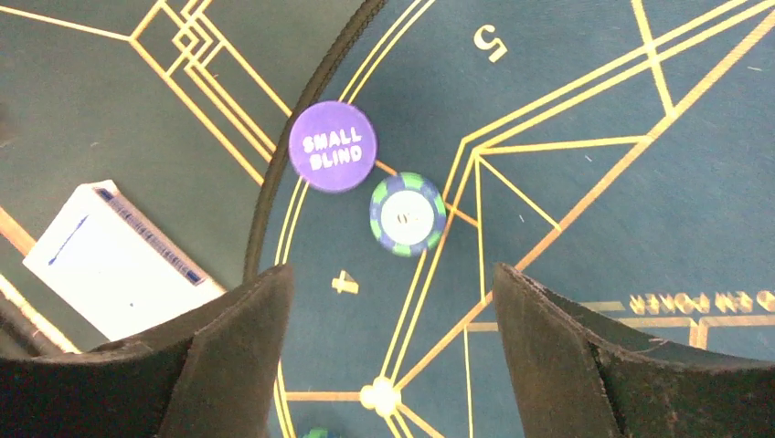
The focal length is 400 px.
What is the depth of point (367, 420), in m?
0.25
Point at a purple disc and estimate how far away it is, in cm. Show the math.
Location: (332, 141)
Opposite edges: (333, 101), (333, 192)
Span in the image = 192 - 101 = 91 px
Physical span ≈ 4.8 cm
Distance = focal length · physical span / span in the image = 400 · 4.8 / 91 = 21.1 cm
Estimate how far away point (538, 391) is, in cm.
10.2
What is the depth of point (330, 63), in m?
0.21
